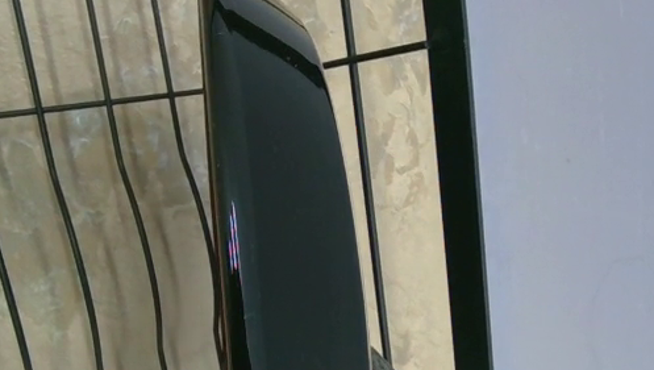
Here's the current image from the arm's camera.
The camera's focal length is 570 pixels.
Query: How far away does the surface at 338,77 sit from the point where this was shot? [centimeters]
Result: Maybe 33.0 centimeters.
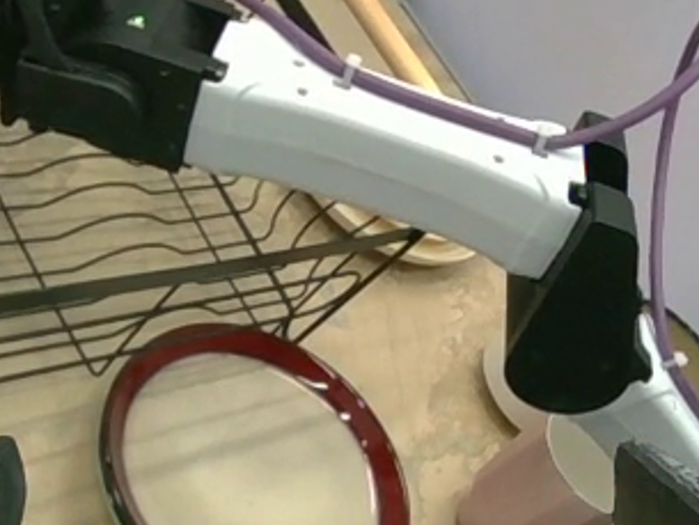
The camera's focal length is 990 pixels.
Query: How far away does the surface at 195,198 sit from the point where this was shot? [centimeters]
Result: Maybe 74.5 centimeters.
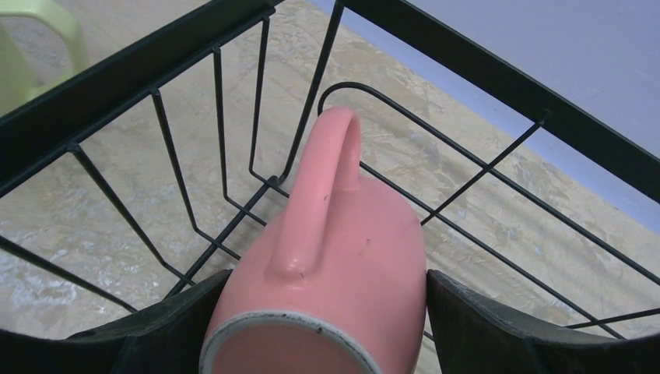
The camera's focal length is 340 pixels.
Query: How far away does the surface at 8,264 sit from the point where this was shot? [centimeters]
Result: Maybe 18.8 centimeters.
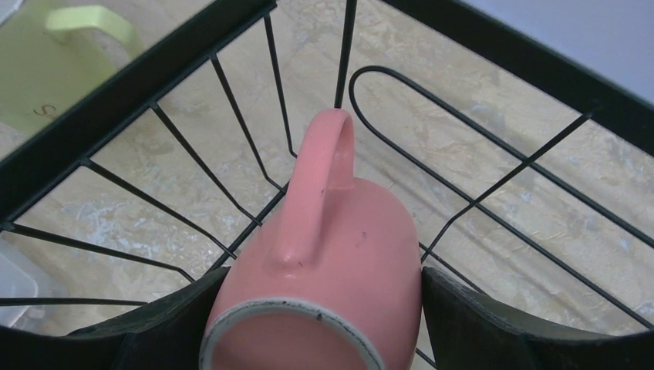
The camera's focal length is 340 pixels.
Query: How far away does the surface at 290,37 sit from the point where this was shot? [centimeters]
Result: Maybe 29.9 centimeters.
